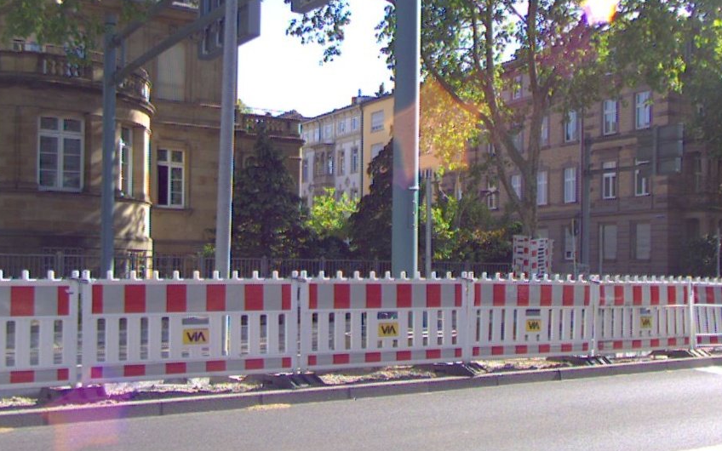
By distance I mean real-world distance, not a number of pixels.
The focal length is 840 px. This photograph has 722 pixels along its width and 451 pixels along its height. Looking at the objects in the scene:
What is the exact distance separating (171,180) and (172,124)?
2226mm

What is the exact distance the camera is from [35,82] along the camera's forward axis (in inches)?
970

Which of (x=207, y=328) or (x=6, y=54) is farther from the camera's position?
(x=6, y=54)

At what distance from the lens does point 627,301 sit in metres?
11.4

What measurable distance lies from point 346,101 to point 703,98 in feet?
129

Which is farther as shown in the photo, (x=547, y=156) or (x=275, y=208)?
(x=547, y=156)

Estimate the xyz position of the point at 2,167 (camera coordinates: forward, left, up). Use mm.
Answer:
(24386, 10712, 1670)

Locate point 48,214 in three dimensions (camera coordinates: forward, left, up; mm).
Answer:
(24698, 9466, 308)

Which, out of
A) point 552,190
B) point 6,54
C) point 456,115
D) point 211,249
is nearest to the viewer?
point 6,54

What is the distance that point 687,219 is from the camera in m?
49.0

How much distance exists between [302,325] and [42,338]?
6943mm

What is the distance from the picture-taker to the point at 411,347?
30.3ft

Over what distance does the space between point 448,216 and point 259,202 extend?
529 inches

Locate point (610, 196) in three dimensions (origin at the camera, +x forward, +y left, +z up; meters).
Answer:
(50.72, -14.57, 1.64)

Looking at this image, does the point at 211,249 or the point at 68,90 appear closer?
the point at 68,90

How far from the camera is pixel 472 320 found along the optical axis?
82.5 ft

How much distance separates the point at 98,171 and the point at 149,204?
34.4 ft

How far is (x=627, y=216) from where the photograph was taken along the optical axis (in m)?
49.8

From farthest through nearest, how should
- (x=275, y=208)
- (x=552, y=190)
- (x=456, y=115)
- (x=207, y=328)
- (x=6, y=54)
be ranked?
1. (x=552, y=190)
2. (x=456, y=115)
3. (x=275, y=208)
4. (x=6, y=54)
5. (x=207, y=328)

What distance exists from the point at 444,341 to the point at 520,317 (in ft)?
57.0

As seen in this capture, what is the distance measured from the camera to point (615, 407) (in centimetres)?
802

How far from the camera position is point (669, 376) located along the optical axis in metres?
10.1

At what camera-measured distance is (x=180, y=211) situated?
106ft
